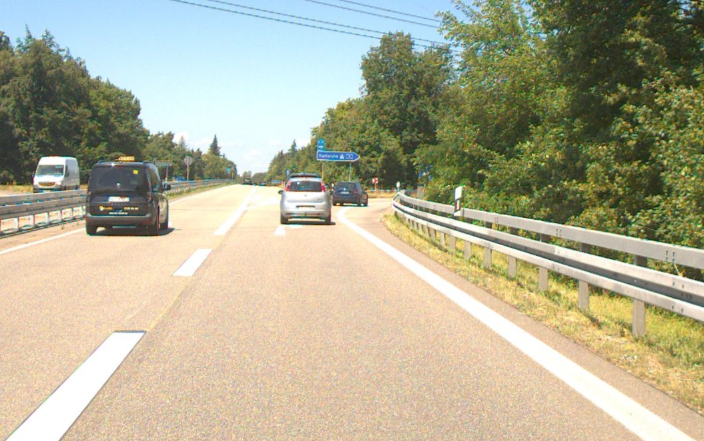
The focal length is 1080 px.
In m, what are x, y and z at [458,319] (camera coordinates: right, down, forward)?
(1.15, 1.02, 11.80)

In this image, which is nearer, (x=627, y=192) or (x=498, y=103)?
(x=627, y=192)

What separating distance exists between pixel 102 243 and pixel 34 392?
17048mm

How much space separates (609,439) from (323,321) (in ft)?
17.5

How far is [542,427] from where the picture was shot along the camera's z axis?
22.2ft

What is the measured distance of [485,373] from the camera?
8595 mm

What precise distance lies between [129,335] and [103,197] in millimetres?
15125

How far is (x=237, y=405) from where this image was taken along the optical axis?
288 inches

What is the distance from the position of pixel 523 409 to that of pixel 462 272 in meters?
10.4

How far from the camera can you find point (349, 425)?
672cm

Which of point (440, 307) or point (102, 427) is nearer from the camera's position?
point (102, 427)

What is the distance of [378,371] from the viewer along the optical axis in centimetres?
863

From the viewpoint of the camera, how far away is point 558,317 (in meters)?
12.3

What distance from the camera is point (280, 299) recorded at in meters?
13.5

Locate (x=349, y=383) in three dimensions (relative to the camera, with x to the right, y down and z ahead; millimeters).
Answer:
(-15, 1148, 8076)

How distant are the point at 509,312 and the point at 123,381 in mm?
5618

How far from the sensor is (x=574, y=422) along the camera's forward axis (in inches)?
271

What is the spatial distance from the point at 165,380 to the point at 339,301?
547 centimetres

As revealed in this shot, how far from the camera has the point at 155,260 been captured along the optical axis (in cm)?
1930

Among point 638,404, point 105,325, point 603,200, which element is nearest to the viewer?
point 638,404

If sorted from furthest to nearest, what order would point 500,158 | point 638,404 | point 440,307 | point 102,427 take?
point 500,158 → point 440,307 → point 638,404 → point 102,427

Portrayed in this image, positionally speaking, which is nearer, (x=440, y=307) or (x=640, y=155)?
(x=440, y=307)

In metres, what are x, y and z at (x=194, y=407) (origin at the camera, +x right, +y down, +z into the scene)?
(-1.05, 1.18, 7.22)
